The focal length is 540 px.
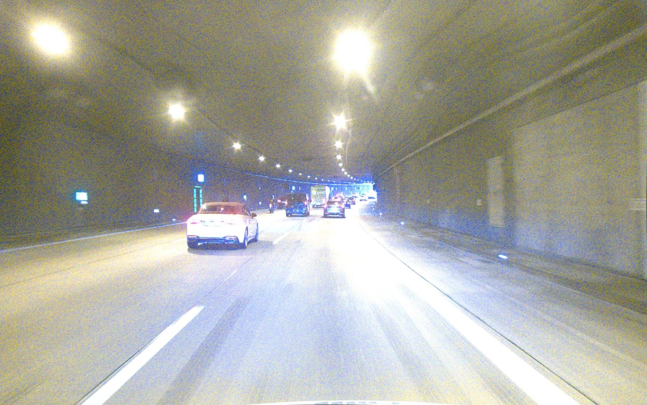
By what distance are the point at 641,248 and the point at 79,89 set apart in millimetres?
17905

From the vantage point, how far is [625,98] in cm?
984

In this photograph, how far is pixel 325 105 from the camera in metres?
24.2

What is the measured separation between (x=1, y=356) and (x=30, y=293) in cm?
381

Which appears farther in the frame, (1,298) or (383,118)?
(383,118)

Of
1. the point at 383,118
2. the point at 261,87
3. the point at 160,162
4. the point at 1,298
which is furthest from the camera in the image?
the point at 160,162

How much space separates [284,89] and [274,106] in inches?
88.6

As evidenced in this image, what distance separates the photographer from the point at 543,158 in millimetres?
13583

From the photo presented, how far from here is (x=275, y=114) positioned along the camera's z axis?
2555cm

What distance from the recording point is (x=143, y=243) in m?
18.3

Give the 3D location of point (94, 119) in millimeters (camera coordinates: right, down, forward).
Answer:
(-10594, -3439, 24611)

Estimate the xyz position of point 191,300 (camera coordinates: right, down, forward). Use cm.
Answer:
(-208, 145, 820)

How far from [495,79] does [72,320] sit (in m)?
14.3

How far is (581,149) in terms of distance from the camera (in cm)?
1160

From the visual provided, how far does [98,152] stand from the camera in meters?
25.6

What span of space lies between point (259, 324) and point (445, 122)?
63.1 ft

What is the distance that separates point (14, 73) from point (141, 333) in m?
14.9

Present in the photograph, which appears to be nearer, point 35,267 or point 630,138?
point 630,138

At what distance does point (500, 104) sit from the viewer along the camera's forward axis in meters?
15.6

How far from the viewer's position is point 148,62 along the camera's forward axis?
1738cm

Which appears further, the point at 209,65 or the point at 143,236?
the point at 143,236

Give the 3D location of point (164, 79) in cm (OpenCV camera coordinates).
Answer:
(-550, -381, 1821)

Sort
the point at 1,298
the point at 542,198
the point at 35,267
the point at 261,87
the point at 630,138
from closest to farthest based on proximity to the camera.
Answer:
the point at 1,298, the point at 630,138, the point at 35,267, the point at 542,198, the point at 261,87
